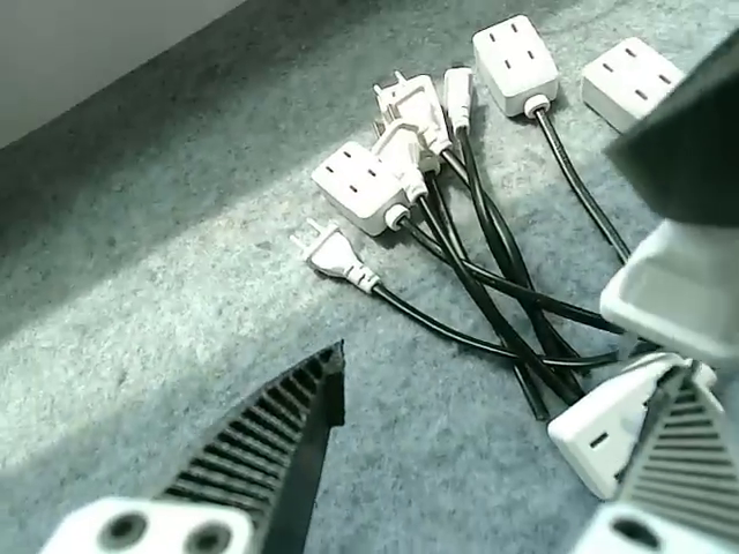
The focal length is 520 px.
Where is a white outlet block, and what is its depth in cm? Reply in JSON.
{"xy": [601, 434], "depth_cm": 16.7}
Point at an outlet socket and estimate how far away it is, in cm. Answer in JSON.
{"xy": [360, 186], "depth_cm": 24.9}
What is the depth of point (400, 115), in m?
0.25
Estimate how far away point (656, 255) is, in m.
0.09
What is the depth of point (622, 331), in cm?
19.7
